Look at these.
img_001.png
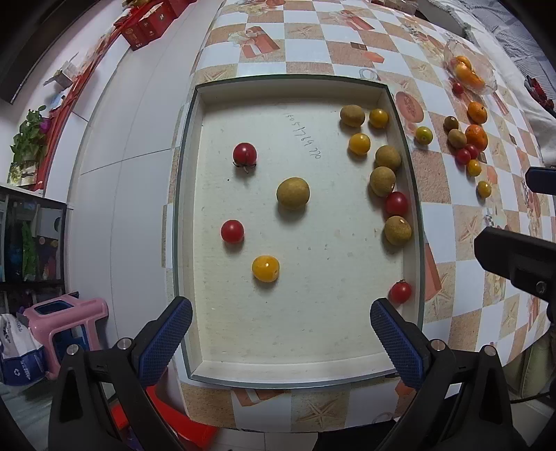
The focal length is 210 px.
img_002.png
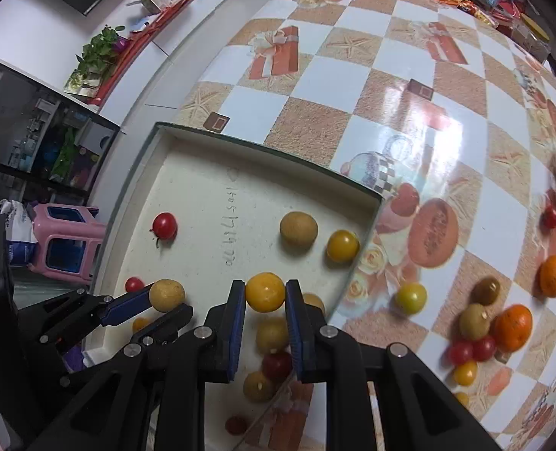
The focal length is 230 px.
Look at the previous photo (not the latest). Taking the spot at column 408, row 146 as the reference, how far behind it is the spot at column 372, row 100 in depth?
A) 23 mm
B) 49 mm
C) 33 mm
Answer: C
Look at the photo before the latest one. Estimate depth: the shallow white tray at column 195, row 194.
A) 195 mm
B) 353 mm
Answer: A
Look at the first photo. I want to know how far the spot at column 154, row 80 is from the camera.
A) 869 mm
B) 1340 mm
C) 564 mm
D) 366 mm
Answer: A
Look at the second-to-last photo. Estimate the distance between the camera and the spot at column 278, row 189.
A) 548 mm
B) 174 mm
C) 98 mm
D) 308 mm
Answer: B
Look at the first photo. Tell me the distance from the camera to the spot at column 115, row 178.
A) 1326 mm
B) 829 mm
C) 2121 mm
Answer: B
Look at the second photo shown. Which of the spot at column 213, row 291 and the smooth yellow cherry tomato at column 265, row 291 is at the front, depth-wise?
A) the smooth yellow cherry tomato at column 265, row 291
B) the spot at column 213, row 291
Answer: A
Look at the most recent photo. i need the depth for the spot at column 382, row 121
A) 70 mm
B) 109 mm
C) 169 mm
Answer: C
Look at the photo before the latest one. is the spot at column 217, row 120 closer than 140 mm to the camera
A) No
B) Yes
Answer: A
